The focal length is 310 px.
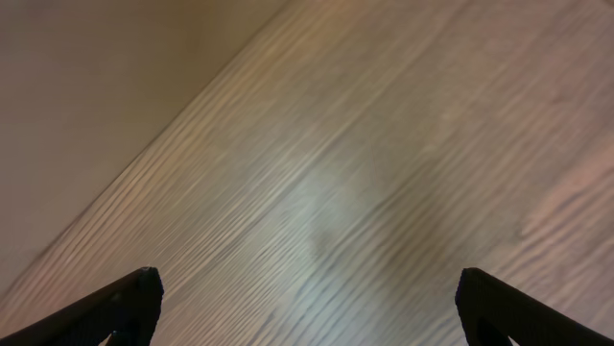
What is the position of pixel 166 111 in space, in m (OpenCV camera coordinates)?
(-0.167, -0.072, 0.376)

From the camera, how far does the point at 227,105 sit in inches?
15.14

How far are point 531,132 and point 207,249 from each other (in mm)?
379

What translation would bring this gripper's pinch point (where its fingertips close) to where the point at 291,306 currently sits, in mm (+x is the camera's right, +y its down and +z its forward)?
(-14, 111, 243)

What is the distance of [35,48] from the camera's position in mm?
226

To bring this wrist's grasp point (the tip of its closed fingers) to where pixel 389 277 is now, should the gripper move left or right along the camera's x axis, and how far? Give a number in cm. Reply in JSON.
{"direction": "right", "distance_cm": 9.0}

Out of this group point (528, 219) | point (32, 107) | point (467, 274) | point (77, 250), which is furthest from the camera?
point (77, 250)

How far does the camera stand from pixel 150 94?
34.0 cm

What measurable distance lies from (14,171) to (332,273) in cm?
32.1

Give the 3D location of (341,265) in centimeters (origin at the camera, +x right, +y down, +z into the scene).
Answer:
(4.0, 10.1, 33.6)

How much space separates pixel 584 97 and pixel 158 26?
437 millimetres

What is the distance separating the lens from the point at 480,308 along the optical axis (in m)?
0.08

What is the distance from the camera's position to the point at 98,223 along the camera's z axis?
0.39m

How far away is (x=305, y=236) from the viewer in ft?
1.14

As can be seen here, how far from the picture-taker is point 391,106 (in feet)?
1.16

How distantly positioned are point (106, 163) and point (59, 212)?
0.08 meters

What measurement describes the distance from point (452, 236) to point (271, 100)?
0.25 m

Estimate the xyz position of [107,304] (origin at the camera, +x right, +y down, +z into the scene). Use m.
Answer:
(-0.045, 0.031, 0.071)

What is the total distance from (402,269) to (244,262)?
0.17 meters

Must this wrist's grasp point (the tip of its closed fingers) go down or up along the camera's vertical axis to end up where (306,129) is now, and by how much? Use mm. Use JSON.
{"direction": "up", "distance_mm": 84}

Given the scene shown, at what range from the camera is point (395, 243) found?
1.086 feet

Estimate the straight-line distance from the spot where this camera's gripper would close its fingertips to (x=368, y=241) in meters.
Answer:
0.25

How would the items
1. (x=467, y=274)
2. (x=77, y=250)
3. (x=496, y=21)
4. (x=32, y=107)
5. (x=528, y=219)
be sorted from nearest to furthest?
(x=467, y=274)
(x=32, y=107)
(x=528, y=219)
(x=496, y=21)
(x=77, y=250)

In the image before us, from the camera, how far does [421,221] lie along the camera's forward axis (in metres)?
0.33

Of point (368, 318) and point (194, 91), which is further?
point (194, 91)

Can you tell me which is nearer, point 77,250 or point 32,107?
point 32,107
